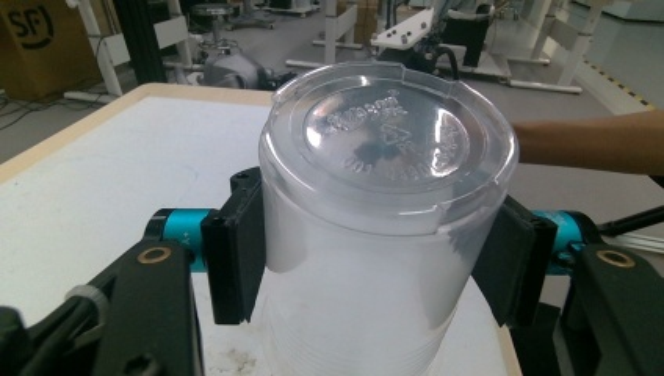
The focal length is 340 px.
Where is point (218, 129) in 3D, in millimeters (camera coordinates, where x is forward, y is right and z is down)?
(497, -167, -86)

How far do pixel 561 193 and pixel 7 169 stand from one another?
186.6 centimetres

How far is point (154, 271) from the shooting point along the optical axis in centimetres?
6.3

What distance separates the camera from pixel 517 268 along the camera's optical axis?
8.0 cm

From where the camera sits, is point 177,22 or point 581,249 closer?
point 581,249

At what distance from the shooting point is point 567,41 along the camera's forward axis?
280.2 cm

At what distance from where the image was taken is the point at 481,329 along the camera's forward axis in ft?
0.829

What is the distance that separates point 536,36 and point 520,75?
847 mm

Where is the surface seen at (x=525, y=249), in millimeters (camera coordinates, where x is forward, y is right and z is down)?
(77, 44, 14)

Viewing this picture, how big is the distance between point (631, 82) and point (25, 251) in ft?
12.588

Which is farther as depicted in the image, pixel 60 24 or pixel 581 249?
pixel 60 24

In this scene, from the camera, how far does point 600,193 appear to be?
5.187 ft

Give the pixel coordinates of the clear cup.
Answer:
(387, 204)

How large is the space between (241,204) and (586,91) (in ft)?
11.397

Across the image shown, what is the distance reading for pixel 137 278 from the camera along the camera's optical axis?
0.200ft

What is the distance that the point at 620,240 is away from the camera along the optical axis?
1.169 metres

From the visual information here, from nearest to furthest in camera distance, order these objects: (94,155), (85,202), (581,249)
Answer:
(581,249), (85,202), (94,155)

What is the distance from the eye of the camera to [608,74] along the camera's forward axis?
3011mm
